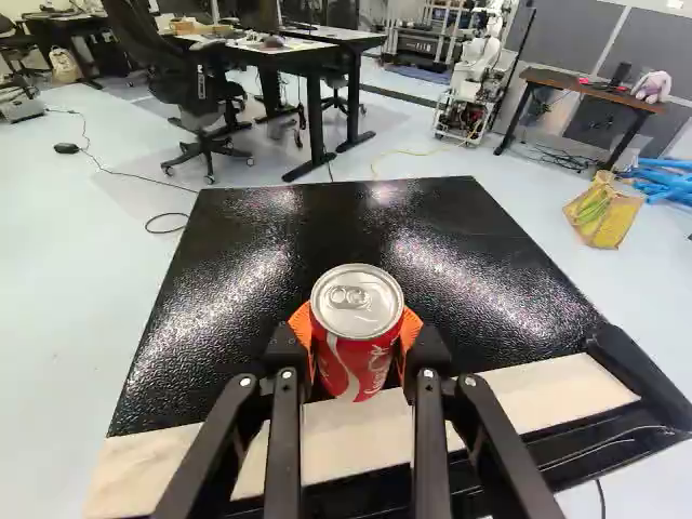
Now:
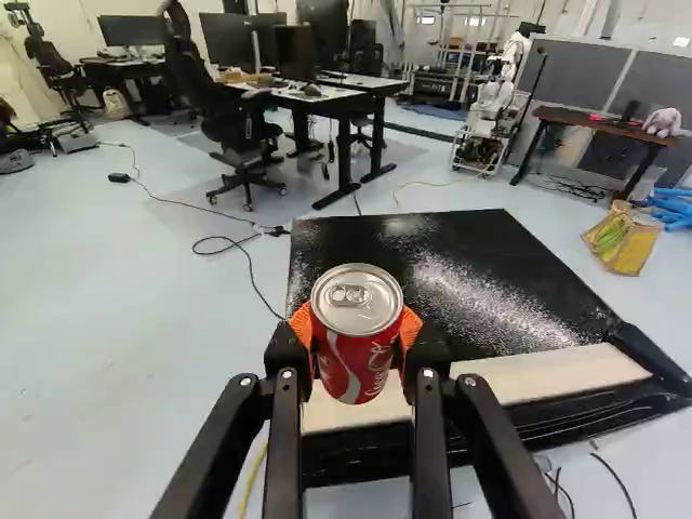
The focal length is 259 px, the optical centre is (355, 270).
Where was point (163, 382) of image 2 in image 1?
[110, 376]
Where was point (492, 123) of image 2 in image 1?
[477, 86]
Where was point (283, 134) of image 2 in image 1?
[251, 97]
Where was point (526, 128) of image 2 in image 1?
[512, 92]
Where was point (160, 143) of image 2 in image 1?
[113, 108]
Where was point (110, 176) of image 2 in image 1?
[56, 147]
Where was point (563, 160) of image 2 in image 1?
[549, 128]
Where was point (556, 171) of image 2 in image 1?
[541, 140]
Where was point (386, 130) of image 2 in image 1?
[367, 94]
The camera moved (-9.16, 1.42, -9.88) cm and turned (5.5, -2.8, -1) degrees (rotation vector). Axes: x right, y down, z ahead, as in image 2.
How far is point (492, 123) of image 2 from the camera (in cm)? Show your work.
Match in image 1: (477, 86)
Lens distortion: small
With the camera's turn undone = (477, 86) rotated by (-5.5, 2.8, 1) degrees = (488, 119)
Disparity in x = 488 - 492 = -4 px, too small to triangulate
Depth by eye ≈ 251.3 cm
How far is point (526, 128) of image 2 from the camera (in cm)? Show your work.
Match in image 1: (512, 92)
Lens distortion: small
With the camera's turn undone = (512, 92) rotated by (-5.5, 2.8, 1) degrees = (523, 124)
Disparity in y = 124 - 128 = -4 px, too small to triangulate
Depth by eye ≈ 266.5 cm
